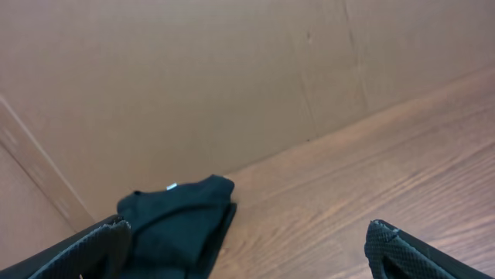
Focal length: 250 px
Which way must you shift to be aligned with the black fabric at (179,217): left or right?
=> left
How far does the arm still need to advance before the fingertips are even with the black fabric at (179,217)?
=> approximately 252 millimeters
